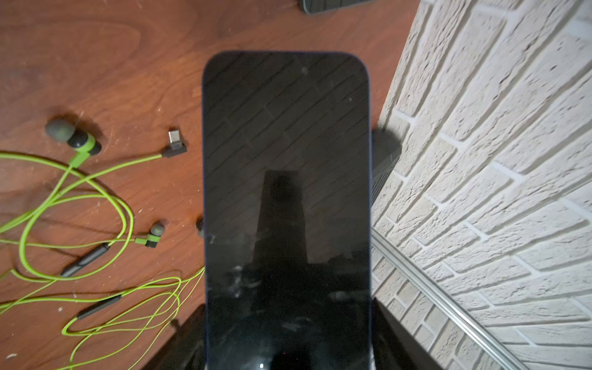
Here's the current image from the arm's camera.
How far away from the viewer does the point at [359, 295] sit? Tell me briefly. Seen from the camera, the point at [359, 295] lies at a depth of 76 millimetres.
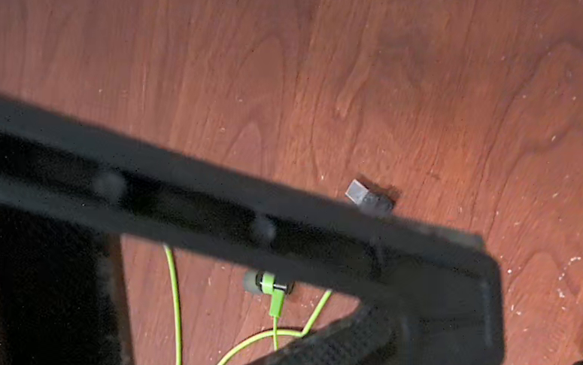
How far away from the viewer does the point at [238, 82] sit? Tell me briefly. Seen from the camera, the point at [238, 82] lies at a depth of 261 millimetres.
